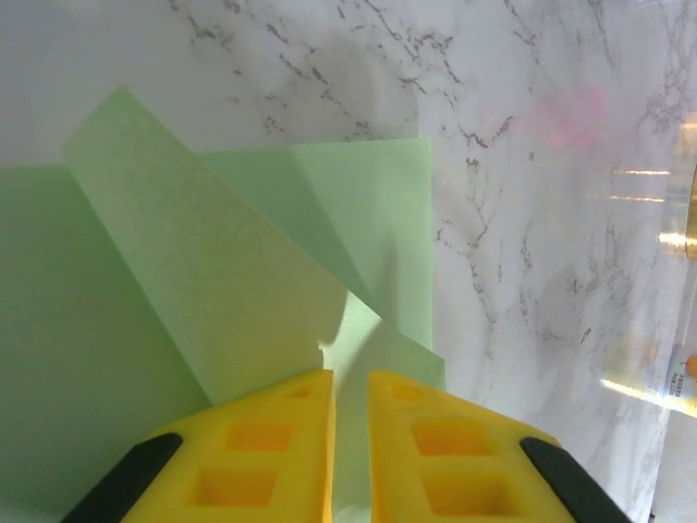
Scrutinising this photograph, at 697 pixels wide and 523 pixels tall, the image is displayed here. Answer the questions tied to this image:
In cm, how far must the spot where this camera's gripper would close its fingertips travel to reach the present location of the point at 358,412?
1.0

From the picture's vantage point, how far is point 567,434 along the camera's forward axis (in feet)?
0.77

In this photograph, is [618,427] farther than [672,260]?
No

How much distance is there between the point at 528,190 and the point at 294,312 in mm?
109

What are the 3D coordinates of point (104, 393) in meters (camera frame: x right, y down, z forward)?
(-0.037, 0.020, 0.064)

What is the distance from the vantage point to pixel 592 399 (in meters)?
0.26

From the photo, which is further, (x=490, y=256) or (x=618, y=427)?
(x=618, y=427)

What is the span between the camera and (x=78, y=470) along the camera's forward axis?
6.3 cm

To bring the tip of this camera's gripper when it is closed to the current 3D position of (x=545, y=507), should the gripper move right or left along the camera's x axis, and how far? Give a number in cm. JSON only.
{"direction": "right", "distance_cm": 2.2}

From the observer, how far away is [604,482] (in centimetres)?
32.7

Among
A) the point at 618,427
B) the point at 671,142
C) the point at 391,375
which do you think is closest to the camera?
the point at 391,375

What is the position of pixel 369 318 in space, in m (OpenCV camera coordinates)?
(0.005, 0.013, 0.097)

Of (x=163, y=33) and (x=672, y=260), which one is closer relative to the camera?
(x=163, y=33)

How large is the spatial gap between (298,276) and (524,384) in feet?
0.45

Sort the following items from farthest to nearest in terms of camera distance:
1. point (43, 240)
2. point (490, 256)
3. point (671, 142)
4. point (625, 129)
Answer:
point (671, 142) → point (625, 129) → point (490, 256) → point (43, 240)

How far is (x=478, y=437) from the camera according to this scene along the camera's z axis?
0.216ft

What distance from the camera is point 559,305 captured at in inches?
7.58

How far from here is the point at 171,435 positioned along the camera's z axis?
0.06 metres

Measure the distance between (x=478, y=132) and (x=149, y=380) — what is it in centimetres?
10.6

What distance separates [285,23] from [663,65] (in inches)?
11.01

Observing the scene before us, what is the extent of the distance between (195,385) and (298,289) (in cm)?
2.5

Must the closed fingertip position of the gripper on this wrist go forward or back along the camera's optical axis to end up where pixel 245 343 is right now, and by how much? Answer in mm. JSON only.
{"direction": "back", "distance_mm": 19}

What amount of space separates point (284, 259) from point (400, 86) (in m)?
0.05

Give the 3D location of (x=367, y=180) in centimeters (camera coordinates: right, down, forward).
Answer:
(0.4, -1.7, 9.4)

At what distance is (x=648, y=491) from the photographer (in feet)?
1.68

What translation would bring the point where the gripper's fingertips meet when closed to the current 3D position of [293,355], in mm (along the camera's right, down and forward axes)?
(-12, -11, -11)

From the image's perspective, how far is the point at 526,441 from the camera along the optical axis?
0.06m
